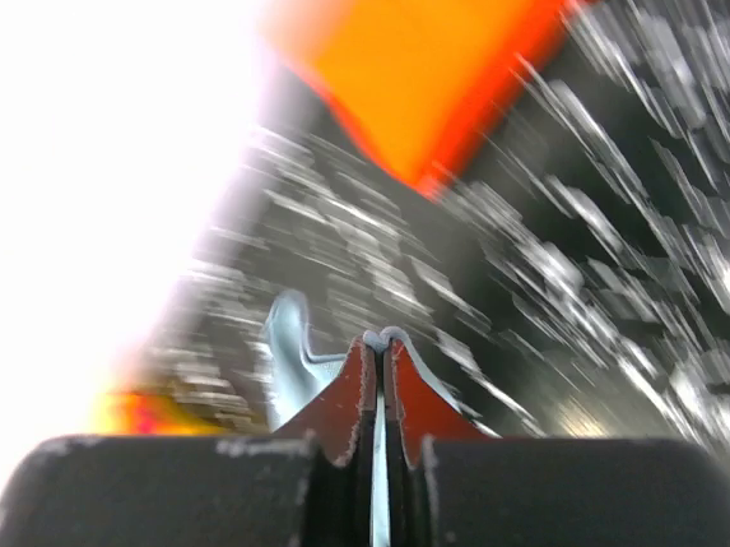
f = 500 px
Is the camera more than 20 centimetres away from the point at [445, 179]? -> Yes
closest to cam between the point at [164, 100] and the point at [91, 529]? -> The point at [91, 529]
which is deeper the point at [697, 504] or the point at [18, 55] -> The point at [18, 55]
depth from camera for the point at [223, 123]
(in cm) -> Approx. 56.2 centimetres
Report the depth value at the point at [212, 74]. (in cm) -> Approx. 50.8 centimetres
